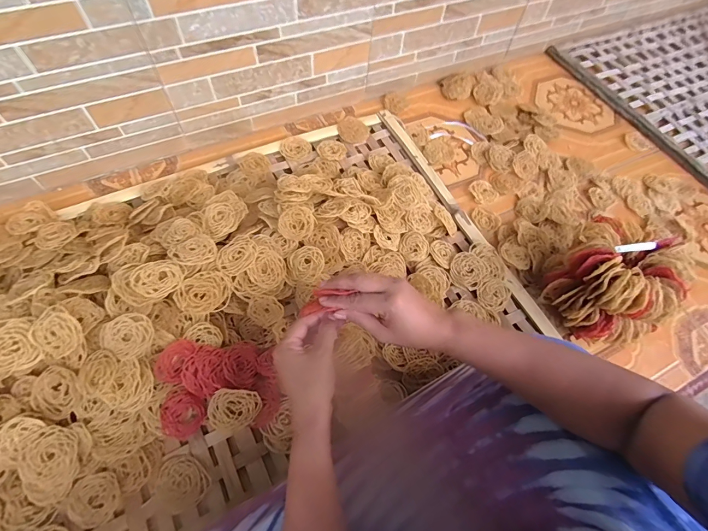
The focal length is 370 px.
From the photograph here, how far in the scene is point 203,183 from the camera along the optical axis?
25.86 inches

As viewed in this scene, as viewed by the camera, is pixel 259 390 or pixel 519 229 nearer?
pixel 259 390

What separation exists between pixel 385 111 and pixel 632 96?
1.968ft

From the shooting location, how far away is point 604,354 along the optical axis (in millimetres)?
592

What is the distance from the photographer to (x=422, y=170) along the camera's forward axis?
726 millimetres

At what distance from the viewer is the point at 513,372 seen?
1.270 ft

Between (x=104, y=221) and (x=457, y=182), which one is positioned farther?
(x=457, y=182)

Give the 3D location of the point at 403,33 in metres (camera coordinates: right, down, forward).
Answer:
(0.101, -0.470, 0.742)

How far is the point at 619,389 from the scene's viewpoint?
0.357 meters

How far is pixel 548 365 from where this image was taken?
1.229 feet

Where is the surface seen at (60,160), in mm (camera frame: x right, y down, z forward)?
(-508, -182, 635)

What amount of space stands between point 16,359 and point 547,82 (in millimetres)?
1146

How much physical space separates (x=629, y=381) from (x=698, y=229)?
1.804 ft

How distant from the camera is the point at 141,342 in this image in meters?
0.459

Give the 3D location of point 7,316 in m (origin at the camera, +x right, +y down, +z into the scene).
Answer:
(-0.434, 0.064, 0.459)

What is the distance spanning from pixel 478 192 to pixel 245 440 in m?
0.593

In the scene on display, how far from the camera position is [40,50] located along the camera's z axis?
1.694 feet

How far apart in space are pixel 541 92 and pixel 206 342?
3.023ft

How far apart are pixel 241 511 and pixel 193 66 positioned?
653 mm

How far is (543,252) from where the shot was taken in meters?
0.635

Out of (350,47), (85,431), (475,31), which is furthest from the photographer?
(475,31)

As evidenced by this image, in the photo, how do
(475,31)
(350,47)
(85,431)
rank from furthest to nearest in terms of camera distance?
(475,31) > (350,47) > (85,431)

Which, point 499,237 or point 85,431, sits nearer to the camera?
point 85,431
